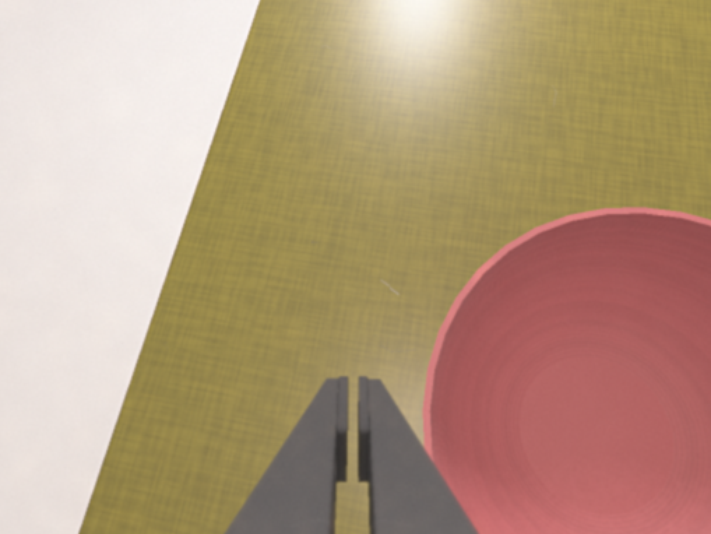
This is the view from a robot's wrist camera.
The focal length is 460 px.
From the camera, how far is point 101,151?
about 127.8 cm

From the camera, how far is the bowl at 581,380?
about 26.1 cm

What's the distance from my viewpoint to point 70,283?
about 114.9 cm

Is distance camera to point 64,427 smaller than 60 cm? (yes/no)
no

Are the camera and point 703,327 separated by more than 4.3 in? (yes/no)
yes

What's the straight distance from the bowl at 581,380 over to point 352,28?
about 30.1 cm

